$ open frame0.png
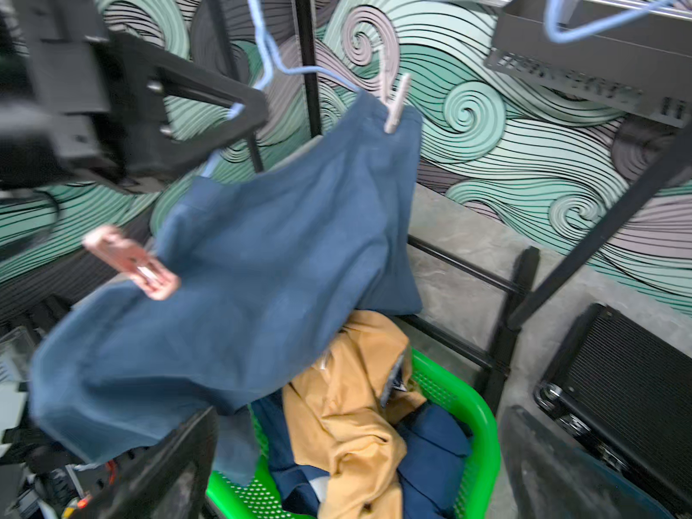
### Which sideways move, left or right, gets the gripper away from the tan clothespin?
right

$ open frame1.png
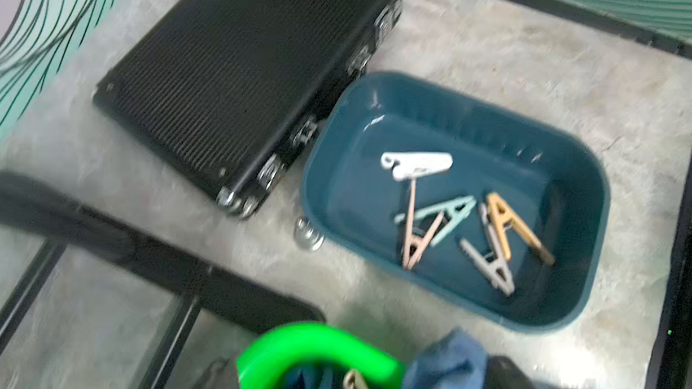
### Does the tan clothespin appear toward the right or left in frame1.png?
right

